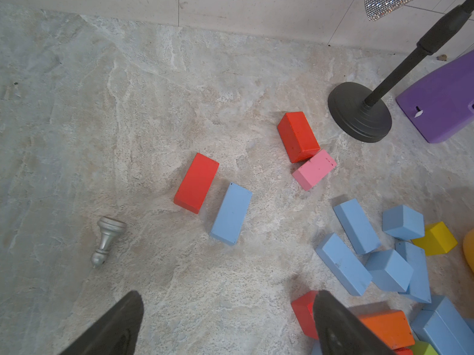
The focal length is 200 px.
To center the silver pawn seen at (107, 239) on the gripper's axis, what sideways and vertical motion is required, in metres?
In the gripper frame, pointing the fingers straight at the silver pawn seen at (107, 239) calls for a shift of 0.107 m to the left and 0.036 m down.
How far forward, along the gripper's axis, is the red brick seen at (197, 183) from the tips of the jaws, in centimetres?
13.1 cm forward.
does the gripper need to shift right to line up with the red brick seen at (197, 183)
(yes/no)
No.
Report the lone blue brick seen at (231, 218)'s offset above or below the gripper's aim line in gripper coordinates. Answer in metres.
The TCP, moving up or down in the gripper frame to center on the lone blue brick seen at (231, 218), needs to go 0.040 m down.
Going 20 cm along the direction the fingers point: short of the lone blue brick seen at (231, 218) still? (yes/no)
No.
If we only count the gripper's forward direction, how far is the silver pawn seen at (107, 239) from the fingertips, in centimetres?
The silver pawn seen at (107, 239) is 7.6 cm ahead.
